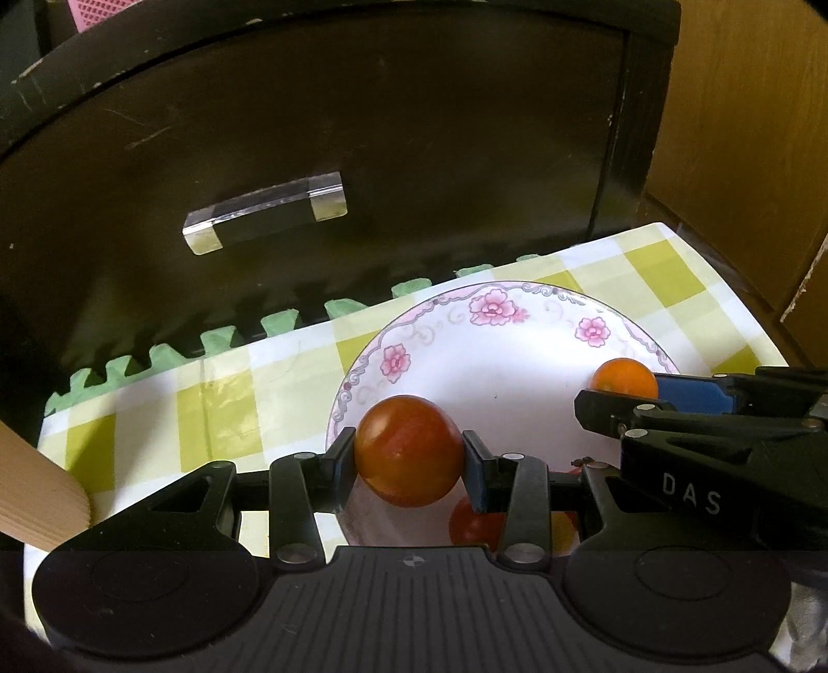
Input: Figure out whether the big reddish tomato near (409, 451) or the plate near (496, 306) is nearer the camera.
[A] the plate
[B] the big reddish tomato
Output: [B] the big reddish tomato
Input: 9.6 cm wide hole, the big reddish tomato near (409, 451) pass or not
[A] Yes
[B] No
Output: [A] Yes
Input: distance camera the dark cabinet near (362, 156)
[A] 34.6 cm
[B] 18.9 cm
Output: [B] 18.9 cm
